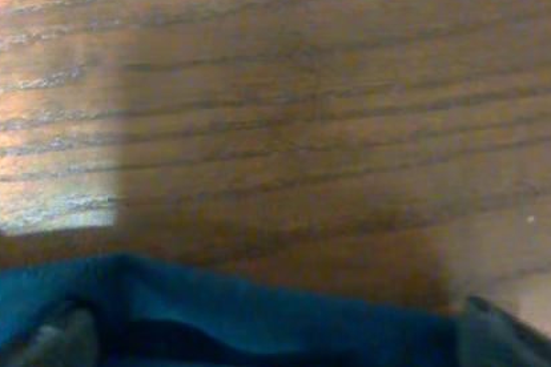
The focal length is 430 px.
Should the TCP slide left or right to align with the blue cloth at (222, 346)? The answer is left.
